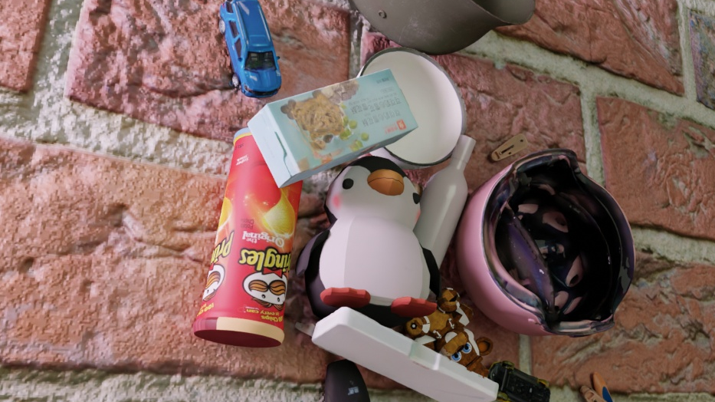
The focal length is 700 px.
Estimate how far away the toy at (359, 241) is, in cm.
77.3
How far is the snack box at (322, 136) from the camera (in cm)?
73.9
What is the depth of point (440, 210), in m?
0.808
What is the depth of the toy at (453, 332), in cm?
83.6
